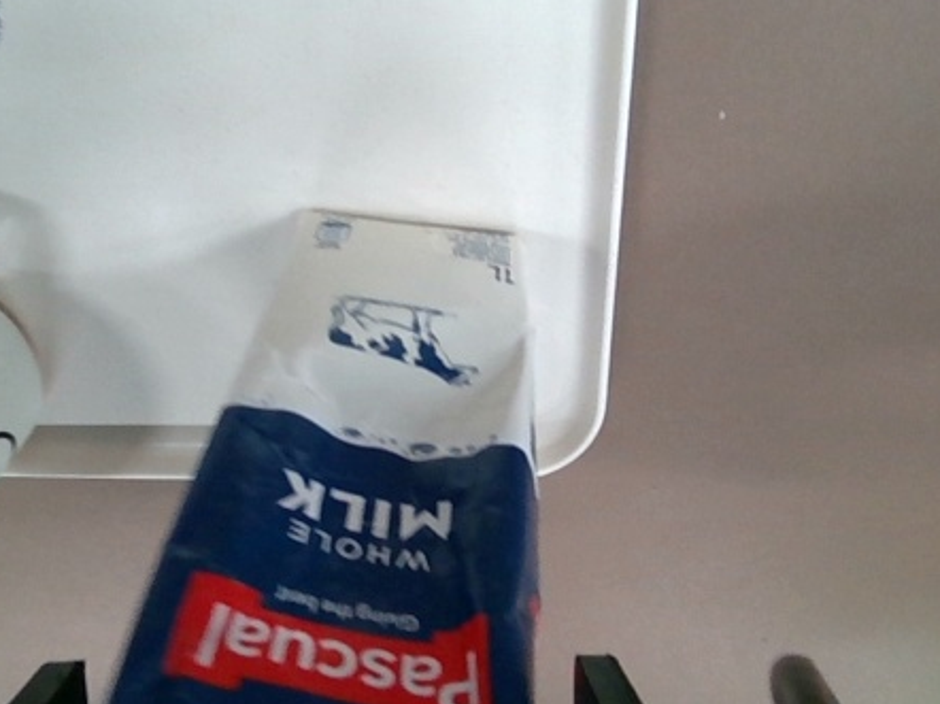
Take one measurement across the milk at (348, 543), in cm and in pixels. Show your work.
Physical size ≈ 7.3 cm
Edges: (166, 543), (536, 543)
Size in pixels = 536 - 166 = 370 px
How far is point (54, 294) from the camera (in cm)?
30.8
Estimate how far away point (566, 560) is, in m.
0.358
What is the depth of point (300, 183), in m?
0.274
